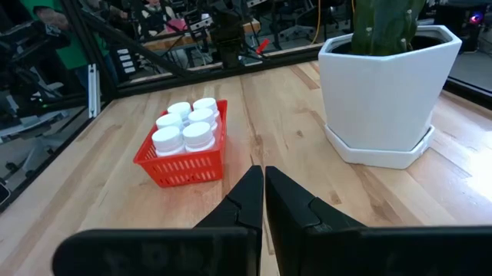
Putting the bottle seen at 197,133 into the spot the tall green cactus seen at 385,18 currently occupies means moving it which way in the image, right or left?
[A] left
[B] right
[B] right
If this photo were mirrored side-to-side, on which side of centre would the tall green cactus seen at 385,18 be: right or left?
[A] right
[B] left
[B] left
